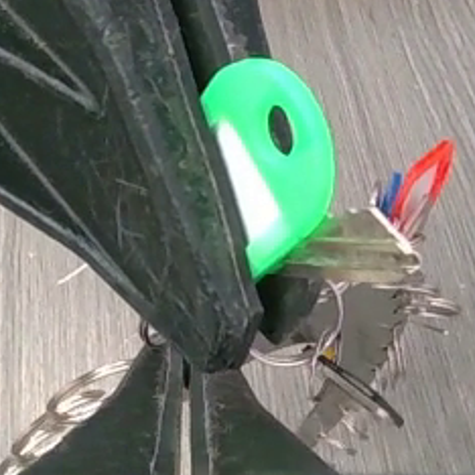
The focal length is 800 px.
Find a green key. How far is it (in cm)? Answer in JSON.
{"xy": [264, 116], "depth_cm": 9.1}
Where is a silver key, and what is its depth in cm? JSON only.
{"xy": [356, 248], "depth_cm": 8.9}
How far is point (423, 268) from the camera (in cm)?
35.4
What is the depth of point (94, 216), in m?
0.11
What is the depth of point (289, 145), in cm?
9.1
